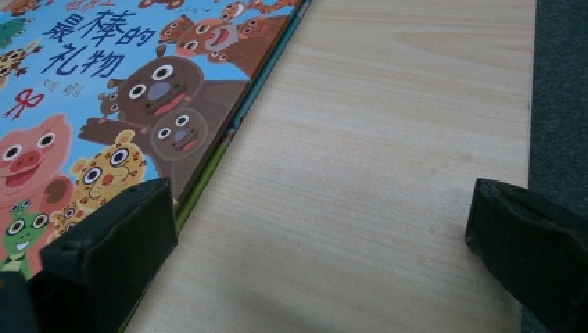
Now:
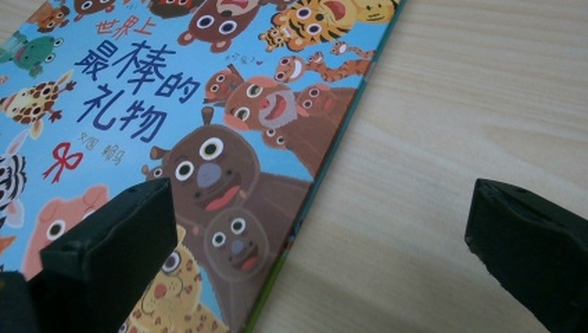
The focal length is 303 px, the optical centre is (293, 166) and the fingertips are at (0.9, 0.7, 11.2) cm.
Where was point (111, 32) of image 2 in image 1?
[79, 8]
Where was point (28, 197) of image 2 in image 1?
out of view
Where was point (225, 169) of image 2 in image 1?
[173, 84]
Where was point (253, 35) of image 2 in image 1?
out of view
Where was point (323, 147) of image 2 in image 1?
[259, 56]
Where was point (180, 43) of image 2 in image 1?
[141, 7]
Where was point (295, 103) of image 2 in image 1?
[236, 32]
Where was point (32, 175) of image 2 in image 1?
out of view
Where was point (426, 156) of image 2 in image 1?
[351, 60]
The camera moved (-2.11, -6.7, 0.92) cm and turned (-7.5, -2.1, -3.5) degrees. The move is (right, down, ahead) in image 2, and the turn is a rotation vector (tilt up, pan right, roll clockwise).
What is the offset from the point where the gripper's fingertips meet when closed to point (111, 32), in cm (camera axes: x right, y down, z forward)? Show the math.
In image 1: (79, 8)
Lens distortion: small
With the camera's turn undone = (79, 8) rotated by (7.5, 2.1, 3.5) degrees = (90, -55)
Parallax in y = -55 − 32 = -87 px
Pixels from centre = -55 − 166 = -221 px
Depth = (focal length × move down − pixels from centre × move ahead) ÷ parallax = (303 × (-6.7) − (-221) × 0.92) ÷ (-87) = (-2030.1 − (-203.32)) ÷ (-87) = -1826.78 ÷ (-87) = 21.0 cm
Right of the camera ≈ -12.8 cm
Down from the camera ≈ -9.4 cm
From the fingertips = (right, down, depth) − fingertips = (-12.8, -9.4, 21.0) − (0.9, 0.7, 11.2) = (-13.7, -10.1, 9.8) cm
Between the fingers? no
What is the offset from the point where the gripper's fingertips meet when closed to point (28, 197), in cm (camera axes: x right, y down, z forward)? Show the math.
In image 1: out of view, so can't triangulate
Depth ≈ 15.9 cm
Right of the camera ≈ -14.1 cm
Down from the camera ≈ 1.7 cm
From the fingertips = (right, down, depth) − fingertips = (-14.1, 1.7, 15.9) − (0.9, 0.7, 11.2) = (-15.0, 1.0, 4.7) cm
Between the fingers? no
